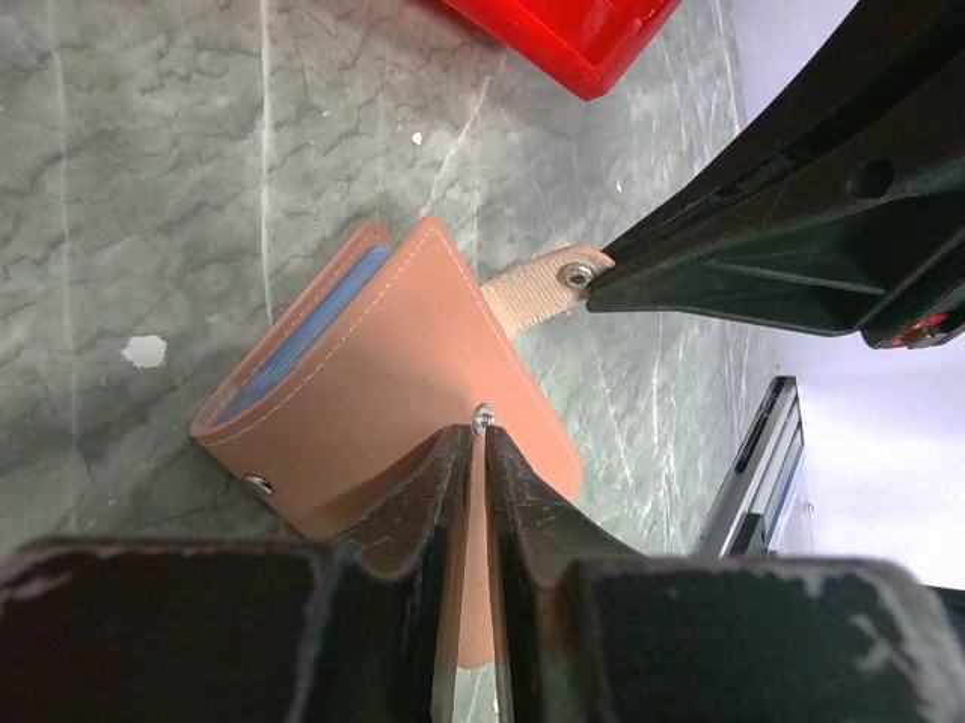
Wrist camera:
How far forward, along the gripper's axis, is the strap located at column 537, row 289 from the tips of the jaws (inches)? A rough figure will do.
2 inches
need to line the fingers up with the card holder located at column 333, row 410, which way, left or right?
left
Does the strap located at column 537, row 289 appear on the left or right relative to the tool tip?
right
